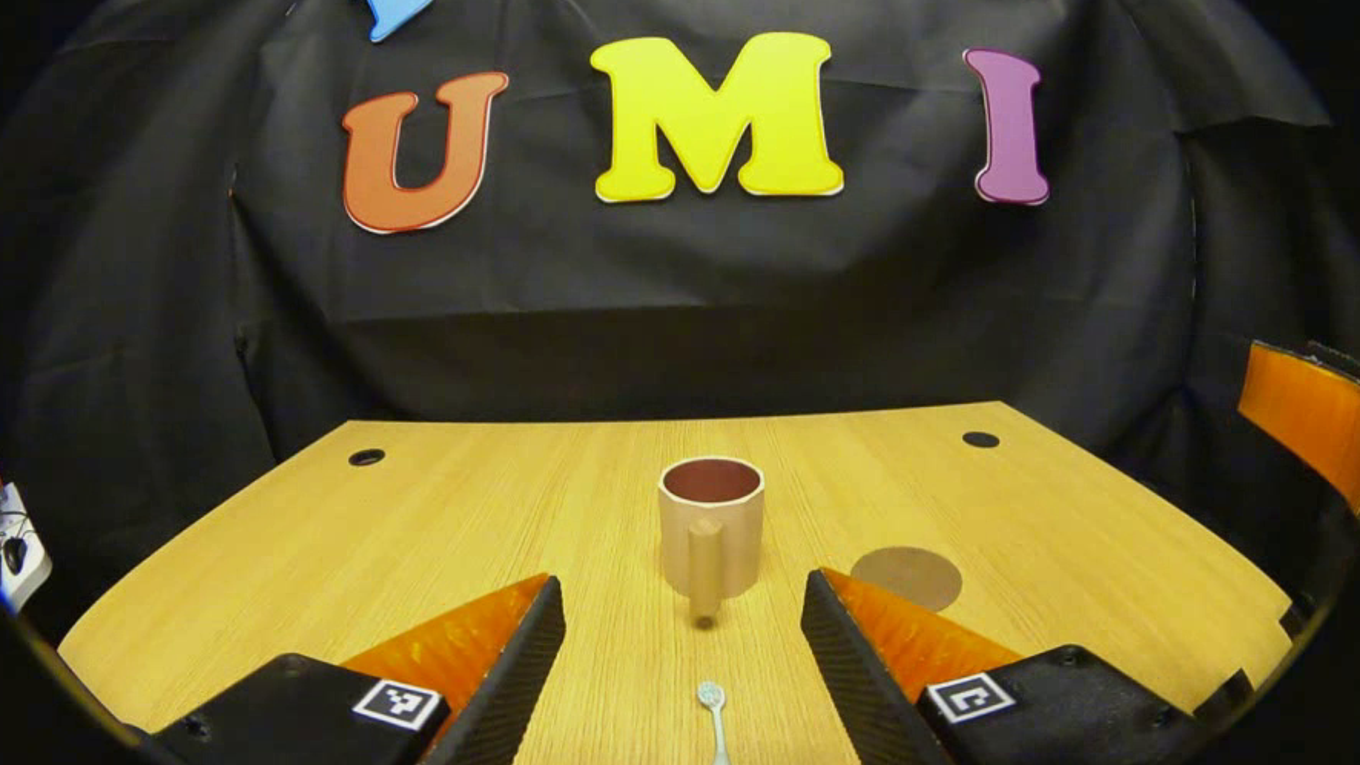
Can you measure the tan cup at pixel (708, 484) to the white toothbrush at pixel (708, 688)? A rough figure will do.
Roughly 0.16 metres.
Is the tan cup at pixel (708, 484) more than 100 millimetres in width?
No.
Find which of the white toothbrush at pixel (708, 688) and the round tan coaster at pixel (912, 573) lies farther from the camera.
The round tan coaster.
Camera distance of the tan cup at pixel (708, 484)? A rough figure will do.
Roughly 0.35 metres.
